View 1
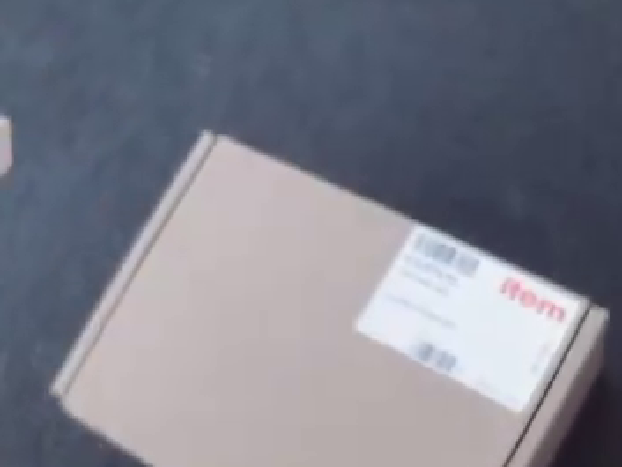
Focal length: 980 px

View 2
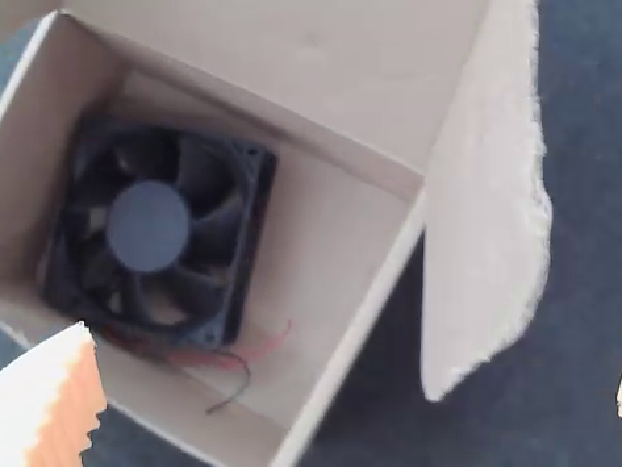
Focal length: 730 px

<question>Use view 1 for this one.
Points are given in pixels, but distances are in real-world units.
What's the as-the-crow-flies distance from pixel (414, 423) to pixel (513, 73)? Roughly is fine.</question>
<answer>About 21 cm</answer>
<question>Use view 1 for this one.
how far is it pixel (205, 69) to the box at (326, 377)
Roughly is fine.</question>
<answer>About 24 cm</answer>
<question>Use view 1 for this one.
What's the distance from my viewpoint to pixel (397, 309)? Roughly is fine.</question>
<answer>About 34 cm</answer>
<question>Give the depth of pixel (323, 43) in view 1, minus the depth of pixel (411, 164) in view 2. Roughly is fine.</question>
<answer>26 cm</answer>
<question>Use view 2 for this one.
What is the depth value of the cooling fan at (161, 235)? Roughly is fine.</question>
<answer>About 31 cm</answer>
